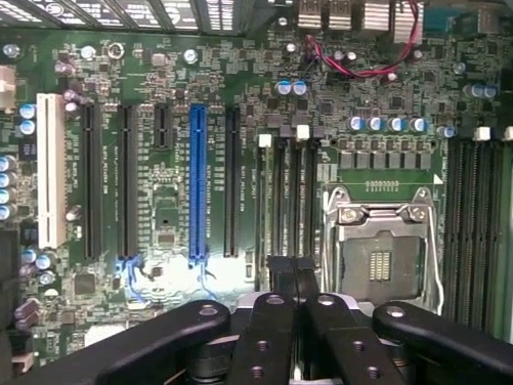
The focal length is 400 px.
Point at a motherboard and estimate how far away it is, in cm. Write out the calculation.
Pixel: (169, 162)
Opposite edges: (6, 195), (445, 190)
Apparent span = √((445 − 6)² + (195 − 190)²) = 439 px
Real span ≈ 26.7 cm
Depth = focal length × real span / apparent span = 400 × 26.7 / 439 = 24.3 cm
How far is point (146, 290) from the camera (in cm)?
24.4
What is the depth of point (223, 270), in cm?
24.9
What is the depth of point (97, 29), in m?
0.233
